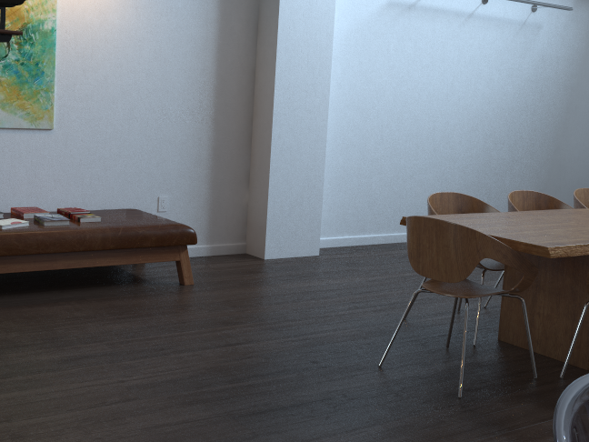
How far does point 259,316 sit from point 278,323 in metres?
0.19

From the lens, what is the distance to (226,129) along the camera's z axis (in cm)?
690

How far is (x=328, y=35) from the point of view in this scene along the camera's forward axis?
277 inches

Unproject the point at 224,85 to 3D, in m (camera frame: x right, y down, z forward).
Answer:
(-0.59, -1.16, 6.82)

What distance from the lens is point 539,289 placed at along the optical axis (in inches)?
188

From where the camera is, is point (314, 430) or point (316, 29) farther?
point (316, 29)

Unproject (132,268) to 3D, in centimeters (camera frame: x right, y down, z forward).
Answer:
(-127, 37, 626)

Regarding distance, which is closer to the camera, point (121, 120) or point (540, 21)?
point (121, 120)

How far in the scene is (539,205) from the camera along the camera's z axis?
590 centimetres

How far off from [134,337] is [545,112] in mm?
6494

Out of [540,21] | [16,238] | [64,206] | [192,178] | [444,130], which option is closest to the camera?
[16,238]

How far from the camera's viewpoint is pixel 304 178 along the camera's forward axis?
7115mm

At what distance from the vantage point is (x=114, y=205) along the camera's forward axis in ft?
20.9

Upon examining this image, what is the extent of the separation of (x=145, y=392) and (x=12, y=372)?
684 mm

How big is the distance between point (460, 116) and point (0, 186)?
4888mm

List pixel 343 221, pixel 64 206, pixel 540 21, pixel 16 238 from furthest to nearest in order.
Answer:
pixel 540 21, pixel 343 221, pixel 64 206, pixel 16 238

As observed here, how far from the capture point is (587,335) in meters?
4.55

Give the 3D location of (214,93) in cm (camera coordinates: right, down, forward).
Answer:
(-67, -108, 678)

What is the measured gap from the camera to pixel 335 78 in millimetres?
7534

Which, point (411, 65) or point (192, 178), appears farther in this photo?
point (411, 65)

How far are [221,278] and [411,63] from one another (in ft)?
10.8

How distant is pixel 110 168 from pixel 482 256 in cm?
337

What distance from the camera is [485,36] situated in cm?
866
